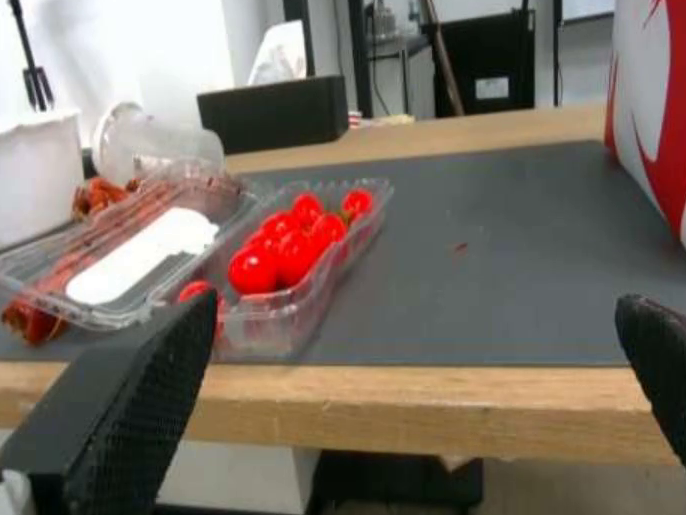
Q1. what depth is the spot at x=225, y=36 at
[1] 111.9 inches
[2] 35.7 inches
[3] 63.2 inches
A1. 2

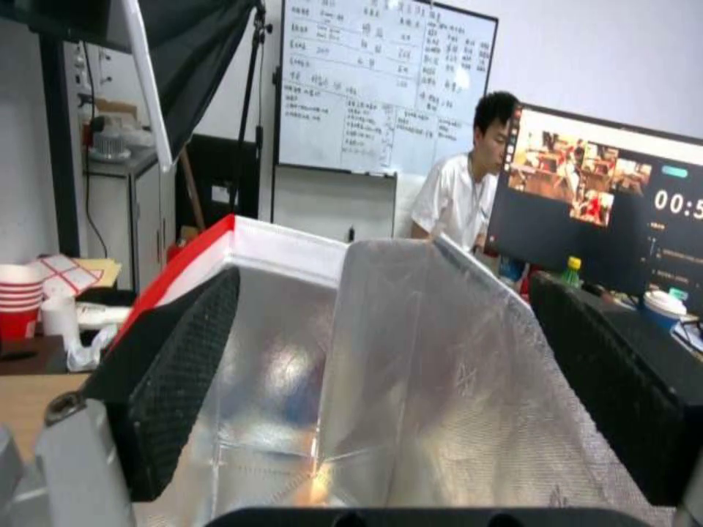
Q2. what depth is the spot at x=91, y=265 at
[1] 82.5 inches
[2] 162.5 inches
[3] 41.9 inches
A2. 3

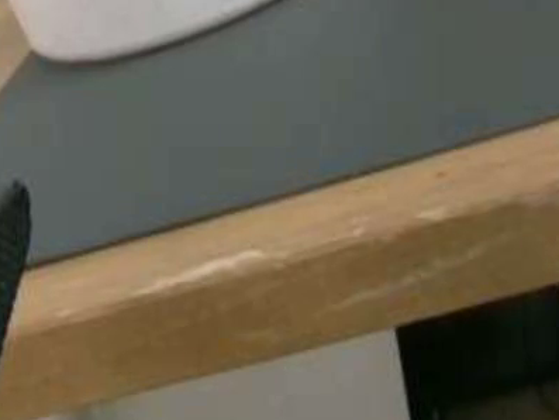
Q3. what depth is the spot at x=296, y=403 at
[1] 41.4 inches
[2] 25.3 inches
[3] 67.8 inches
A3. 1

